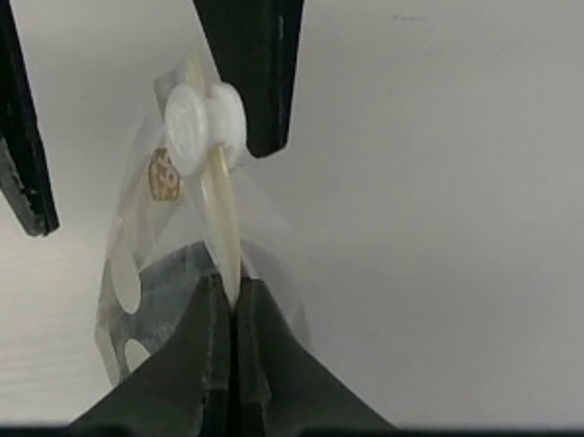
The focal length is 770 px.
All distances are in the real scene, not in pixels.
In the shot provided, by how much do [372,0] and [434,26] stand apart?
3.9 centimetres

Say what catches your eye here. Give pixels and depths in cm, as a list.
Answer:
- pale zipper [223, 207]: 14.0 cm

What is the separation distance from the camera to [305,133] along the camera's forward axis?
0.413 meters

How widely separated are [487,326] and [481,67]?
14.7cm

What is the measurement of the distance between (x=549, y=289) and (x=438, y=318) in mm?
64

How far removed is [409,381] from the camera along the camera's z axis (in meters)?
0.388

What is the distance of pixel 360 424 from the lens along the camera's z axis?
0.080 metres

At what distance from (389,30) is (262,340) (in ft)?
1.172

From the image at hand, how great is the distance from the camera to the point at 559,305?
410mm

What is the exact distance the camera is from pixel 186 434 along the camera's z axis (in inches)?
2.97

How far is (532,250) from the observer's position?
0.416 metres

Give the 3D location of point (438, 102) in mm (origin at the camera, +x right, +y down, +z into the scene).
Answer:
(81, -65, 430)

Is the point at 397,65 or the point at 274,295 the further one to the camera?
the point at 397,65

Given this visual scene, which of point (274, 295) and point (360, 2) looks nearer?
point (274, 295)

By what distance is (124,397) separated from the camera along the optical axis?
0.288 feet

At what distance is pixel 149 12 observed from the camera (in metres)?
0.418

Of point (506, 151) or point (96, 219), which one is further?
point (506, 151)

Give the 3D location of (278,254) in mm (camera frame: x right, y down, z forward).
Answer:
(-8, 18, 394)
